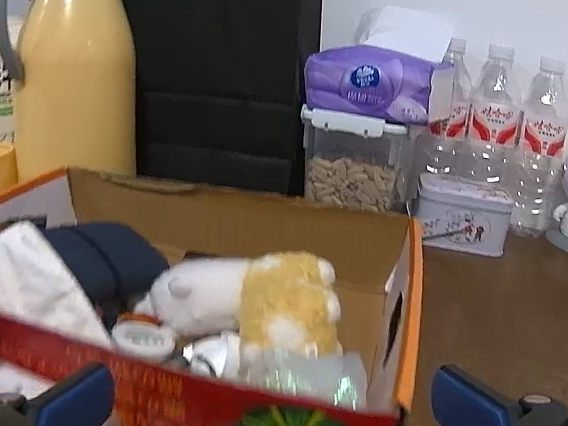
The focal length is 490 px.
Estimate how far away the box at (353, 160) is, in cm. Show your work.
Physical span: about 11.2 cm
Edge pixels: (306, 153), (409, 169)
Span in the image = sqrt((409 - 306)^2 + (169 - 153)^2) = 104 px
Distance = focal length * physical span / span in the image = 490 * 11.2 / 104 = 52.8 cm
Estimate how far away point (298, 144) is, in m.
0.538
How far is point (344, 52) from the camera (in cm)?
47.8
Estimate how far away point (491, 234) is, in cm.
48.8
